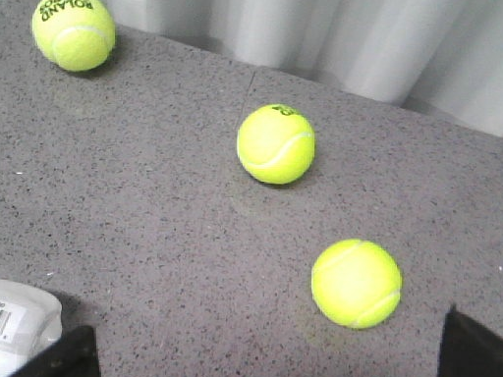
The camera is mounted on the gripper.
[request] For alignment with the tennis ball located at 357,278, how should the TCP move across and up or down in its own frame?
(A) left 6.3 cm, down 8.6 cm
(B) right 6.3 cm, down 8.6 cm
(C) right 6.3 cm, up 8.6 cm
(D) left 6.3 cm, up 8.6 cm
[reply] B
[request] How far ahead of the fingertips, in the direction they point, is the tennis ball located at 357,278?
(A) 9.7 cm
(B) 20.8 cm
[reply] B
